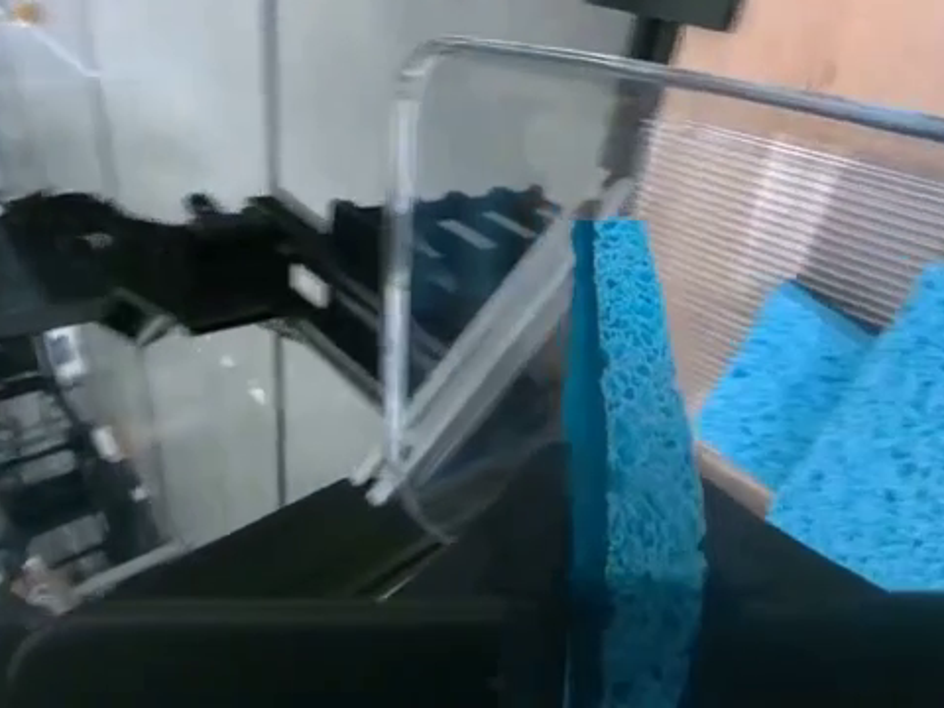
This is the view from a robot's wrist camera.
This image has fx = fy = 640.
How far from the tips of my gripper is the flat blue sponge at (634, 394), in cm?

3.2

